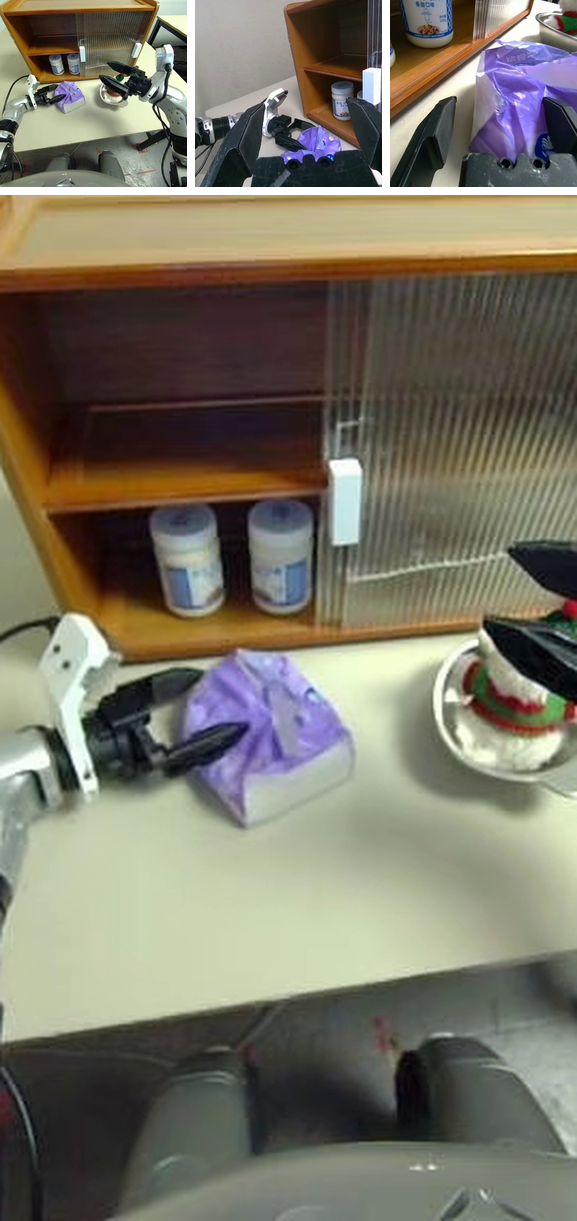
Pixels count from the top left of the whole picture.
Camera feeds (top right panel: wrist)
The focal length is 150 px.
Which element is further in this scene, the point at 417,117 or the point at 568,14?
the point at 568,14

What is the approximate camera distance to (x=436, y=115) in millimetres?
81

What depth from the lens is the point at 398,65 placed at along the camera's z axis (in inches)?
6.60

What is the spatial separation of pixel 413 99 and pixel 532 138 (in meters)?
0.11

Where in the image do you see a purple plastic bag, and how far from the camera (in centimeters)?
(528,89), 11.5 centimeters

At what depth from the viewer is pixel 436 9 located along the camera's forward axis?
17.4 centimetres

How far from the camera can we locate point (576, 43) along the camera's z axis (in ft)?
0.75

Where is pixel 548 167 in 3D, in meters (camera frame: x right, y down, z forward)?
(0.025, 0.029, 0.058)

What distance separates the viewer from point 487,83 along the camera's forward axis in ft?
0.37

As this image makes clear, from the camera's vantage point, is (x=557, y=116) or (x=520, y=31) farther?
(x=520, y=31)

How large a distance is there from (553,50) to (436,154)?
0.13m

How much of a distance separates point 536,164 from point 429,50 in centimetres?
18.4

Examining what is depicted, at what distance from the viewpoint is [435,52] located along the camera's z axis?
0.19 metres

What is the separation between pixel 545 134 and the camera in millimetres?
98

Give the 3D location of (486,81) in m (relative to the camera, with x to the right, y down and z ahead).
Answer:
(0.003, -0.009, 0.114)

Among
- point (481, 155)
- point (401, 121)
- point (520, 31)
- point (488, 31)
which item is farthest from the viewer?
point (520, 31)

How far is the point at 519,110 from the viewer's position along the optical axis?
0.10 metres

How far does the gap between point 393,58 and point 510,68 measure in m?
0.12
